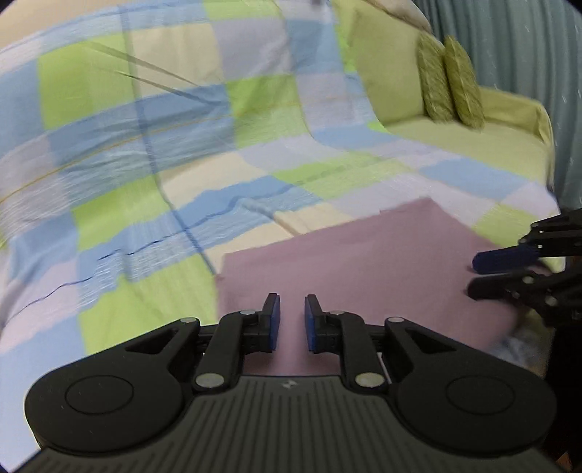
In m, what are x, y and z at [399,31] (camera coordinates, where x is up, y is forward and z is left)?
(0.717, 0.686, -0.371)

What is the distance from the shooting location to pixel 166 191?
1.447 ft

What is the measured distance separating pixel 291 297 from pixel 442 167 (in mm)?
353

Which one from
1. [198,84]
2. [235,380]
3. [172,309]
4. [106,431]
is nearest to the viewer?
[106,431]

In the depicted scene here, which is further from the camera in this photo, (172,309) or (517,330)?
(172,309)

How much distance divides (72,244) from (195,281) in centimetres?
28.8

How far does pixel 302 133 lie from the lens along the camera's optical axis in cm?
58.0

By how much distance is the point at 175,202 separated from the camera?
0.395 m

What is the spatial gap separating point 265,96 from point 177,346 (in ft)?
1.805

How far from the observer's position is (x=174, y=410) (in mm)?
46

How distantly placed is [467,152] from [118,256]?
2.515 ft

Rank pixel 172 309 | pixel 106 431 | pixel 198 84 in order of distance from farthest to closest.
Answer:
1. pixel 198 84
2. pixel 172 309
3. pixel 106 431

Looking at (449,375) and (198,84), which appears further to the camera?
(198,84)

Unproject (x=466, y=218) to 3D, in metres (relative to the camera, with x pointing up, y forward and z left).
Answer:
(0.023, 0.264, -0.198)

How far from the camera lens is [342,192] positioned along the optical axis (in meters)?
0.343

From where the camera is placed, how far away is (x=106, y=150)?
36.6 centimetres

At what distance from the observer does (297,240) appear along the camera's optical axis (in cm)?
25.1

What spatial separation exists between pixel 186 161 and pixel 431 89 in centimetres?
90.5

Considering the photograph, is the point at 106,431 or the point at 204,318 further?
the point at 204,318

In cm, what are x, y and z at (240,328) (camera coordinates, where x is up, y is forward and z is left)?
(-3.2, 9.0, 1.8)

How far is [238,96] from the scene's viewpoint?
479mm

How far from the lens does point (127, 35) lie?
310mm

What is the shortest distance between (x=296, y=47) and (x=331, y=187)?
39.3 cm
